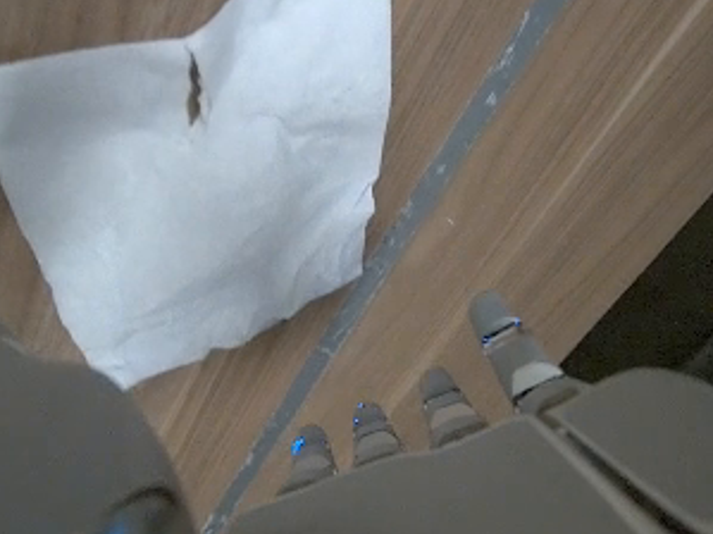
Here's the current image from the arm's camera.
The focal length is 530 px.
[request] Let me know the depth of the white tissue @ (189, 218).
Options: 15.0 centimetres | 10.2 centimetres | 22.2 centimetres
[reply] 22.2 centimetres
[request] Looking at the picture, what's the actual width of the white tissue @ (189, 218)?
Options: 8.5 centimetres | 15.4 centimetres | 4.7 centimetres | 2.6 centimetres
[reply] 15.4 centimetres
